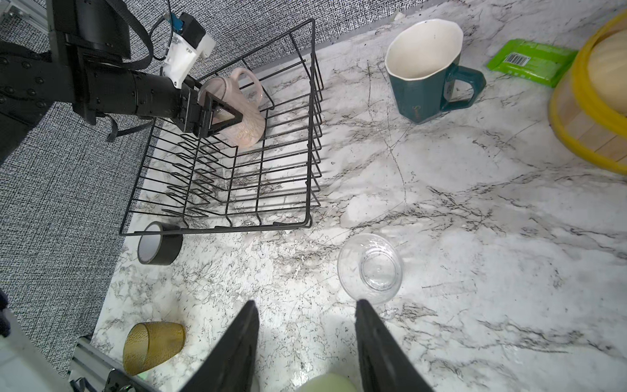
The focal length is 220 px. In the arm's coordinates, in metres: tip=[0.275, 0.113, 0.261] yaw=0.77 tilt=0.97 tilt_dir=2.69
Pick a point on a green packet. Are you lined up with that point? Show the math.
Green packet: pixel (536, 61)
Spot straight below the gripper: (388, 302)
Gap right in the image ≈ 0.233 m
Gap up in the image ≈ 0.276 m
Image right, in the arm's axes = (cos(yaw), sin(yaw)) = (cos(0.77), sin(0.77)) = (0.718, 0.696)
Image up, in the arm's axes = (-sin(yaw), cos(yaw)) = (-0.696, 0.718)
Move = gap right * image right + gap up * image up = 0.233 * (0.718, 0.696) + 0.276 * (-0.696, 0.718) = (-0.025, 0.360) m
New position = tip + move = (0.275, 0.113) + (-0.025, 0.360) = (0.250, 0.473) m
Distance to move = sqrt((-0.025)^2 + 0.360^2) = 0.361 m
Lined up (within 0.02 m)? 0.361 >= 0.02, so no
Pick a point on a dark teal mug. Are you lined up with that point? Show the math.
Dark teal mug: pixel (419, 67)
Spot straight below the gripper: (388, 302)
Gap right in the image ≈ 0.093 m
Gap up in the image ≈ 0.284 m
Image right, in the arm's axes = (cos(yaw), sin(yaw)) = (cos(0.77), sin(0.77)) = (0.718, 0.696)
Image up, in the arm's axes = (-sin(yaw), cos(yaw)) = (-0.696, 0.718)
Move = gap right * image right + gap up * image up = 0.093 * (0.718, 0.696) + 0.284 * (-0.696, 0.718) = (-0.131, 0.269) m
New position = tip + move = (0.275, 0.113) + (-0.131, 0.269) = (0.144, 0.382) m
Distance to move = sqrt((-0.131)^2 + 0.269^2) = 0.299 m
Lined up (within 0.02 m)? 0.299 >= 0.02, so no
